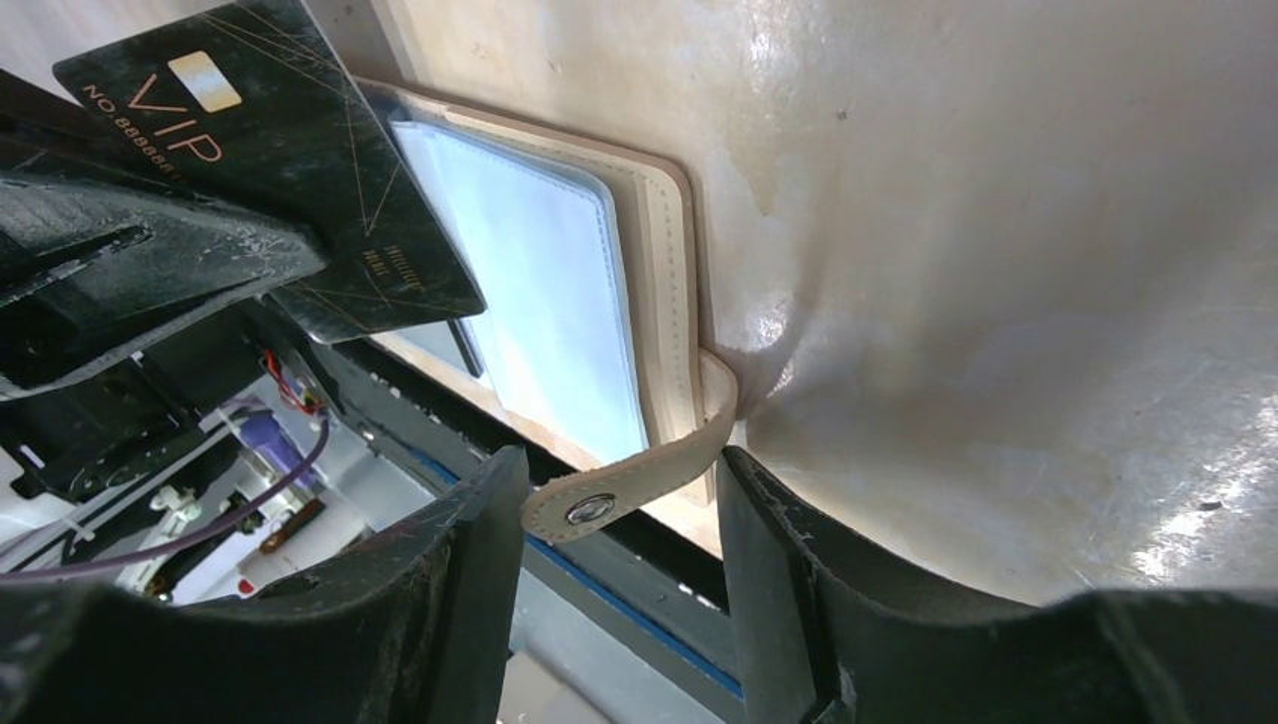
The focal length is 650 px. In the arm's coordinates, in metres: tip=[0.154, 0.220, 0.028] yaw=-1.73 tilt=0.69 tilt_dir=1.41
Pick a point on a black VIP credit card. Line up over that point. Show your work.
Black VIP credit card: at (223, 91)
Where the gripper would land: (656, 421)
Offset right in the image ≈ -0.092 m
Offset up in the image ≈ 0.062 m
Image right, in the arm's axes = (cos(yaw), sin(yaw)) = (cos(-1.73), sin(-1.73)) = (-0.159, -0.987)
Image up, in the arm's axes = (-sin(yaw), cos(yaw)) = (0.987, -0.159)
Move = offset right × image right + offset up × image up = -0.092 × (-0.159, -0.987) + 0.062 × (0.987, -0.159) = (0.076, 0.081) m
New position = tip + move = (0.154, 0.220) + (0.076, 0.081) = (0.230, 0.301) m
Length of the move = √(0.076² + 0.081²) = 0.111 m
Lined up before moving (within 0.02 m)? 0.111 ≥ 0.02, so no
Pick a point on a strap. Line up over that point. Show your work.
Strap: at (588, 498)
Where the gripper would land: (656, 421)
Offset right in the image ≈ 0.009 m (measured in the arm's xy plane; from this camera angle, the point appears left of the landing spot)
Offset up in the image ≈ 0.021 m (measured in the arm's xy plane; from this camera angle, the point appears below the landing spot)
Image right, in the arm's axes = (cos(yaw), sin(yaw)) = (cos(-1.73), sin(-1.73)) = (-0.159, -0.987)
Image up, in the arm's axes = (-sin(yaw), cos(yaw)) = (0.987, -0.159)
Move = offset right × image right + offset up × image up = 0.009 × (-0.159, -0.987) + 0.021 × (0.987, -0.159) = (0.019, -0.012) m
New position = tip + move = (0.154, 0.220) + (0.019, -0.012) = (0.173, 0.208) m
Length of the move = √(0.019² + (-0.012)²) = 0.022 m
Lined up before moving (within 0.02 m)? 0.022 ≥ 0.02, so no
